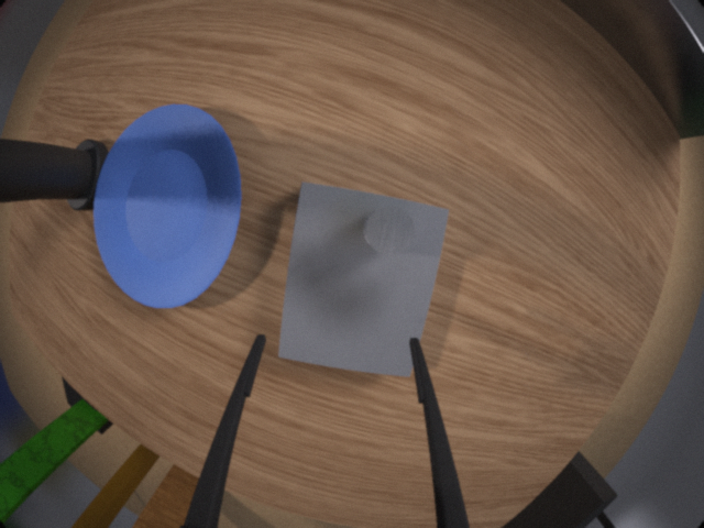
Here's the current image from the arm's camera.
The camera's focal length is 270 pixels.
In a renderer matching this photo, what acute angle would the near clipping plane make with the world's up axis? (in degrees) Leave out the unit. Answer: 82
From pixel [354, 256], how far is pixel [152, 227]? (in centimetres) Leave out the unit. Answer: 21
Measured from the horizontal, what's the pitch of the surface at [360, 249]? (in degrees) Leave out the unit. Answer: 0
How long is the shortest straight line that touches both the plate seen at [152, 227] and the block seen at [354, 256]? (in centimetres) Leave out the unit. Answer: 5
